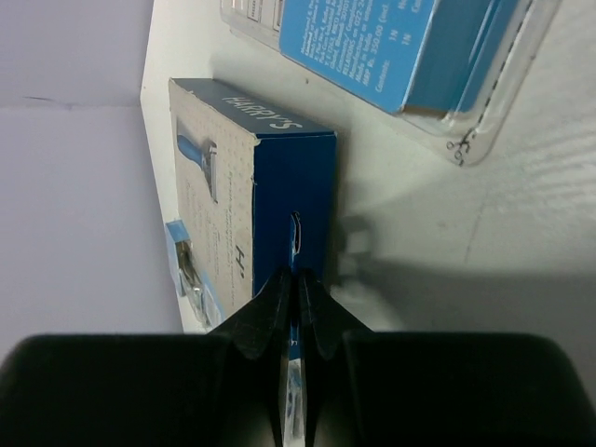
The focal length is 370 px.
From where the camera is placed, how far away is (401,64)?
0.279 feet

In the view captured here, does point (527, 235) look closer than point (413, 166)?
Yes

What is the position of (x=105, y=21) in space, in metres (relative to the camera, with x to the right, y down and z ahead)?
(-0.246, -0.259, 0.468)

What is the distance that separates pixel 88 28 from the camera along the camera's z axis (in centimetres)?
47.3

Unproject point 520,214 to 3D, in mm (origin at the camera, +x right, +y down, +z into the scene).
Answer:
(54, -2, 87)

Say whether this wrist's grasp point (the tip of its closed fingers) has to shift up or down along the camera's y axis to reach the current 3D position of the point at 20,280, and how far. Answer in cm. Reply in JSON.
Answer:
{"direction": "down", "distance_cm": 8.1}

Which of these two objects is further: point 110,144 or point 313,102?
point 110,144

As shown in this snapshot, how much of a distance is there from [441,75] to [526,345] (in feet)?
0.23

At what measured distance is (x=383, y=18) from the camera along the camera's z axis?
3.45 inches

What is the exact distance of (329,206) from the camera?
15.0cm

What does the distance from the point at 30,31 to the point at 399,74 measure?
0.55 m

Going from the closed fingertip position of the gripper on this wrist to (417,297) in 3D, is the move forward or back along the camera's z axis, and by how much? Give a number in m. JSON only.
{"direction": "back", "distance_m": 0.026}

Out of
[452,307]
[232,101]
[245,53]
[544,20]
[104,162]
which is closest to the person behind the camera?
[544,20]

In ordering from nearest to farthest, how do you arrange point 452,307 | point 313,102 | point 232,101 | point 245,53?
point 452,307, point 313,102, point 232,101, point 245,53

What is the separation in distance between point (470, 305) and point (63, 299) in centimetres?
71.9

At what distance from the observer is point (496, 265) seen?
95 mm

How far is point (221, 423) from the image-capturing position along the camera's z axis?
0.04 m

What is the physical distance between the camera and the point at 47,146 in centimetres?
65.6

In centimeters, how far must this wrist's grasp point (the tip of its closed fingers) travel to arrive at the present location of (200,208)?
8.8

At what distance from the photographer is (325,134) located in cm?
13.5

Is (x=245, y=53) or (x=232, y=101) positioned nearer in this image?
(x=232, y=101)

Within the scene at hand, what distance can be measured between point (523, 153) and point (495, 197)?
1.3 centimetres

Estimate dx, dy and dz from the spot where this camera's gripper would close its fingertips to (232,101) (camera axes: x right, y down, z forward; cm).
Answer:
(-2.9, -8.0, 3.6)

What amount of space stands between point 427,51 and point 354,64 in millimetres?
24

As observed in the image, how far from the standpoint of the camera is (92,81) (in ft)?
2.00

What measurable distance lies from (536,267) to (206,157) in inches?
5.80

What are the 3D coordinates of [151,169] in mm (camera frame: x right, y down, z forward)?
(-289, -105, 730)
